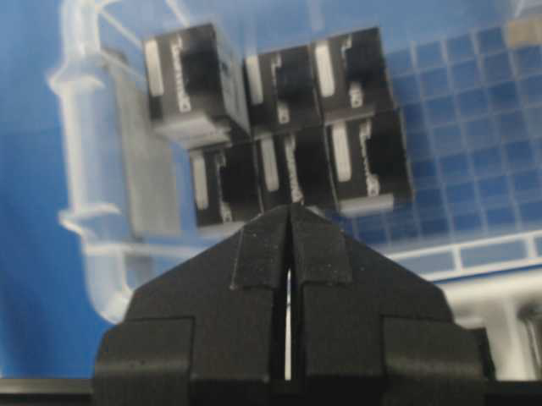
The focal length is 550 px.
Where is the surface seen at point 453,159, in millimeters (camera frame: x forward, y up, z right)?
(399, 37, 134)

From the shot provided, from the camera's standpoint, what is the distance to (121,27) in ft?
1.069

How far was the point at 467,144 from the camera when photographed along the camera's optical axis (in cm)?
39.9

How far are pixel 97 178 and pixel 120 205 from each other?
0.021 metres

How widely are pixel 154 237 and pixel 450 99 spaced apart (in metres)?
0.237

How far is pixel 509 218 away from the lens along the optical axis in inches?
15.32

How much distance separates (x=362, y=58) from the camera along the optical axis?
369 mm

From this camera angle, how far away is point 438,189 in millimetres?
399

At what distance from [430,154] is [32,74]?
334mm

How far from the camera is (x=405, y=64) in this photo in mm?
413

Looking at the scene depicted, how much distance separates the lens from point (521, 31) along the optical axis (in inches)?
15.42

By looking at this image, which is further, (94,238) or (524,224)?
(524,224)

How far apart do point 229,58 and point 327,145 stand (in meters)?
0.085

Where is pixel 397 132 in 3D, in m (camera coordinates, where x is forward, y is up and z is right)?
(0.357, 0.050, 0.084)

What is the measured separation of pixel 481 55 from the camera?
1.322 feet

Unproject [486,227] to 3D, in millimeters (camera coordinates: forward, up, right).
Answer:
(392, -12, 155)

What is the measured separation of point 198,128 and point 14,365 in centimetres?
25.5

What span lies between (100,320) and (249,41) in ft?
0.794

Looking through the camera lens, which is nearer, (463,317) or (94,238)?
(94,238)

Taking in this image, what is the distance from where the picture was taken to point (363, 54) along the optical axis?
0.369m
